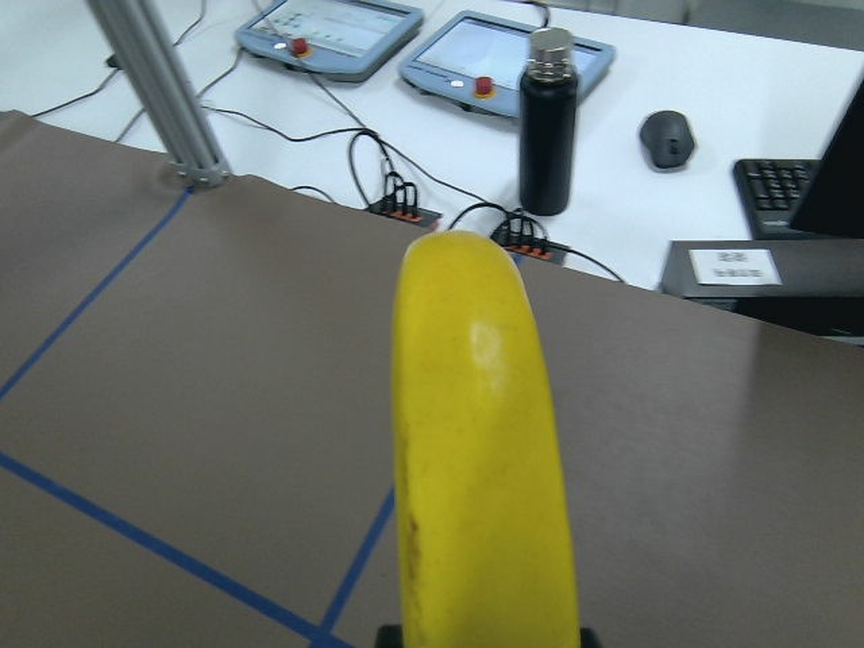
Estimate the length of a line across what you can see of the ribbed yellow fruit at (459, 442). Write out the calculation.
Actual size ≈ 3.5 cm
Opposite edges: (394, 446), (556, 437)
Apparent size = sqrt((556 - 394)^2 + (446 - 437)^2) = 162 px
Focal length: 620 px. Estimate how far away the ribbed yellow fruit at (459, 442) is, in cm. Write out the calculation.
Distance from the camera = focal length * actual size / apparent size = 620 * 3.5 / 162 = 13.4 cm
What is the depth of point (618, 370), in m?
0.554
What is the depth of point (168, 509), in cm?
51.3
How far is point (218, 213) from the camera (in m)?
0.725
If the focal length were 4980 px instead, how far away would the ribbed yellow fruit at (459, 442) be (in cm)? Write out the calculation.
Distance from the camera = focal length * actual size / apparent size = 4980 * 3.5 / 162 = 107.6 cm
